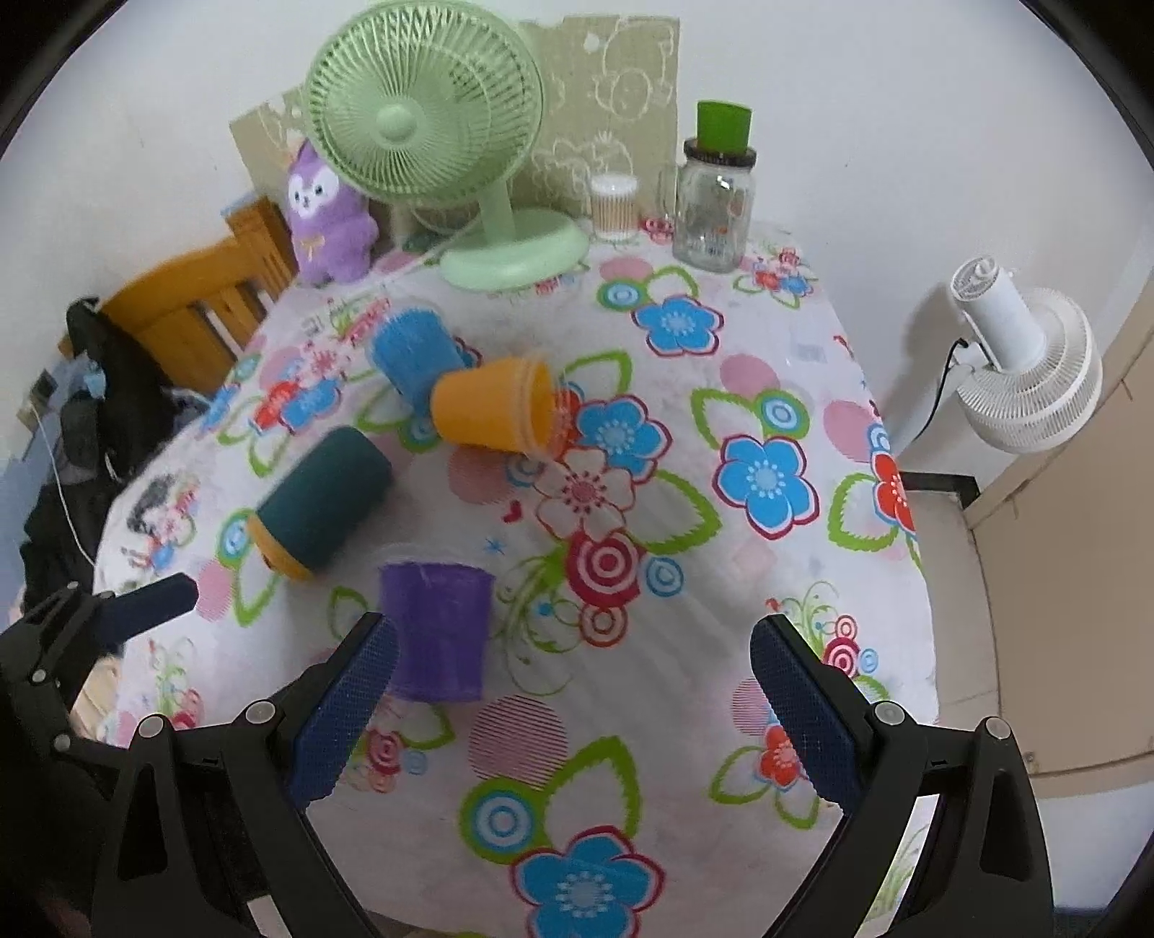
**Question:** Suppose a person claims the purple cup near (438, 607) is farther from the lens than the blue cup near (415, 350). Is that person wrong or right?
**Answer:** wrong

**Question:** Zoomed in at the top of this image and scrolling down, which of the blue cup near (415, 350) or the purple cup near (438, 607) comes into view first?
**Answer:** the blue cup

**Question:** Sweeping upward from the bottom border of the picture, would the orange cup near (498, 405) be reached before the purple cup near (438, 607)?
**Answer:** no

